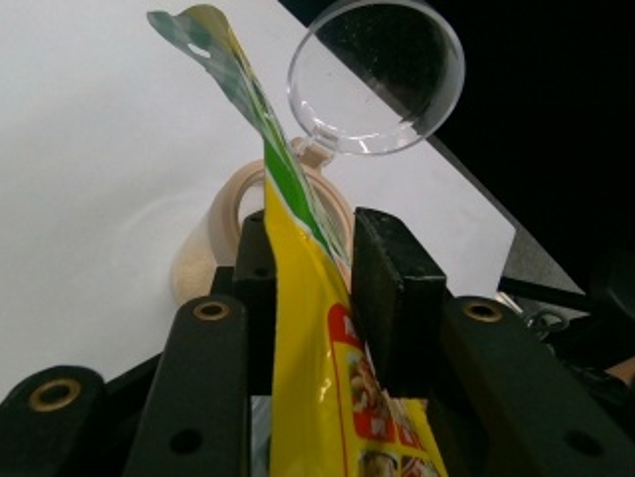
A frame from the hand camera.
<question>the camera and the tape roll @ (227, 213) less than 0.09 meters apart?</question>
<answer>No.</answer>
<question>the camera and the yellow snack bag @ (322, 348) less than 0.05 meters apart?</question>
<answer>No.</answer>
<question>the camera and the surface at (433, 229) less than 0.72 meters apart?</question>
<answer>Yes.</answer>
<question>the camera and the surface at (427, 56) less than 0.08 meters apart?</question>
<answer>No.</answer>
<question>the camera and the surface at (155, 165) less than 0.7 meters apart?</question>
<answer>Yes.</answer>
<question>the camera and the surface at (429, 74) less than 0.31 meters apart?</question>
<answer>Yes.</answer>
